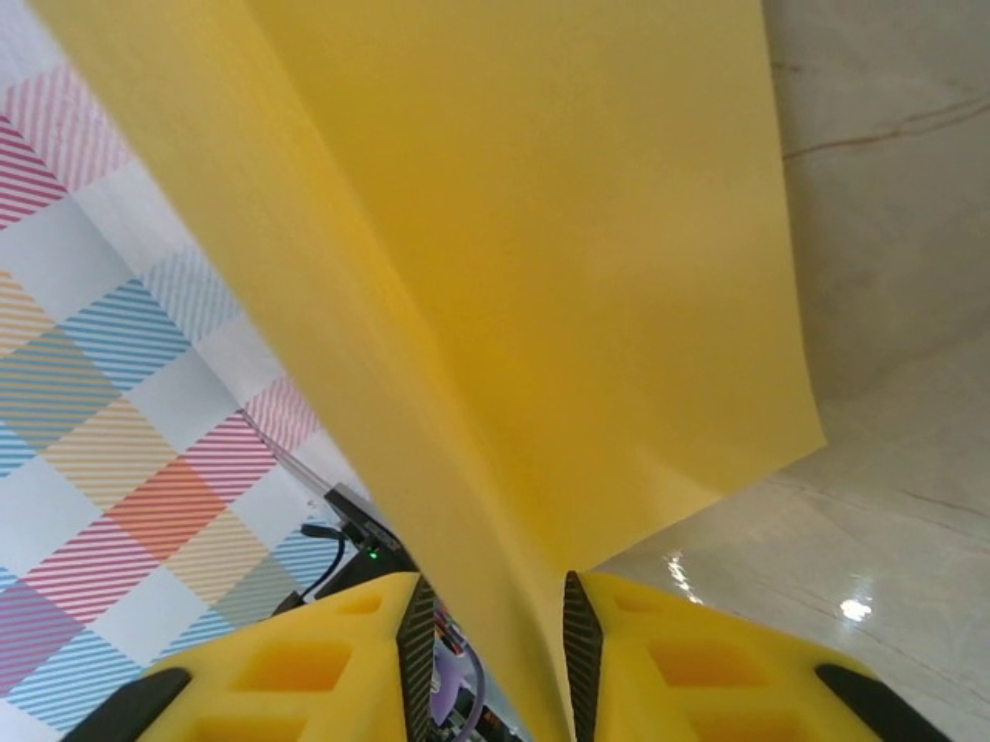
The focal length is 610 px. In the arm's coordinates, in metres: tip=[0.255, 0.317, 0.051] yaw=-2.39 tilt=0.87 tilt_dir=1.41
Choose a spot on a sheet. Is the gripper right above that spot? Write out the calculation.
Sheet: at (542, 232)
Spot straight below the gripper: (618, 466)
Gap right in the picture ≈ -0.022 m
Gap up in the picture ≈ 0.038 m
Picture right, in the arm's axes = (cos(yaw), sin(yaw)) = (cos(-2.39), sin(-2.39)) = (-0.731, -0.683)
Picture up, in the arm's axes = (-sin(yaw), cos(yaw)) = (0.683, -0.731)
Move = gap right × picture right + gap up × picture up = -0.022 × (-0.731, -0.683) + 0.038 × (0.683, -0.731) = (0.042, -0.013) m
New position = tip + move = (0.255, 0.317) + (0.042, -0.013) = (0.297, 0.304) m
Length of the move = √(0.042² + (-0.013)²) = 0.044 m
Lined up (within 0.02 m)? 0.044 ≥ 0.02, so no
